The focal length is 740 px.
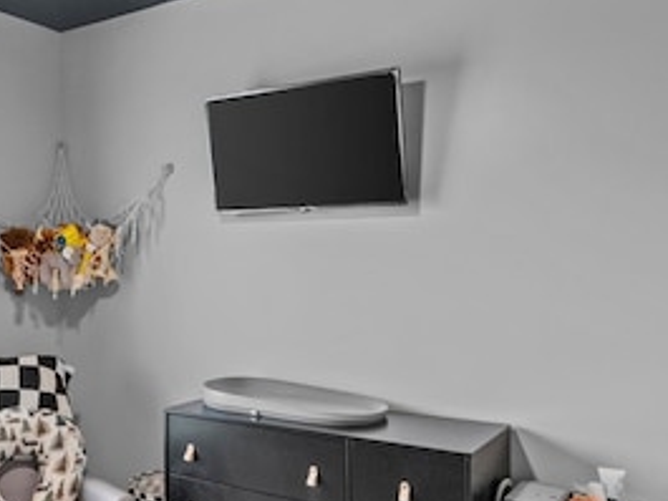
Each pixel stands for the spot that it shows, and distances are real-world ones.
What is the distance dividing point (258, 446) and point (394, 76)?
139 cm

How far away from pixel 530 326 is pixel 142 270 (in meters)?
1.76

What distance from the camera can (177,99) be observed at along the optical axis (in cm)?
332

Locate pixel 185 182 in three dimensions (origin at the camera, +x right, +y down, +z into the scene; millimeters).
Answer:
(-688, -308, 3294)

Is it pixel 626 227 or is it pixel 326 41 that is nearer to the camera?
pixel 626 227

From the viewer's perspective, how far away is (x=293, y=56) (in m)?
3.06

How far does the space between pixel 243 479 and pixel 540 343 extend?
44.5 inches

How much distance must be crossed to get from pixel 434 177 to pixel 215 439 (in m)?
1.25

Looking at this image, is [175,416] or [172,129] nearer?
[175,416]

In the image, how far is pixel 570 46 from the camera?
2570mm

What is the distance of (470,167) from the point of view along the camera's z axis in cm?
272

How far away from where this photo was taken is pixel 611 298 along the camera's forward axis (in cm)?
251

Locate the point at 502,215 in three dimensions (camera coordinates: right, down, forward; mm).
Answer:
(564, -119, 2664)

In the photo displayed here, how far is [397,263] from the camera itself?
9.30 ft

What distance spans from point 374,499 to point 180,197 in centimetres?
162

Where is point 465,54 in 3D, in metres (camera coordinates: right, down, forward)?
(0.45, -0.70, 2.74)

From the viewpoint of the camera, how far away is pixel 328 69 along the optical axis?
2.99 meters

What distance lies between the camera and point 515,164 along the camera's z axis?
2.65 metres

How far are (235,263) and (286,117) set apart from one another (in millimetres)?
685

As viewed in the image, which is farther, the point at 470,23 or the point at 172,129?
the point at 172,129

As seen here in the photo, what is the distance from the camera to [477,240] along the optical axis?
270 cm
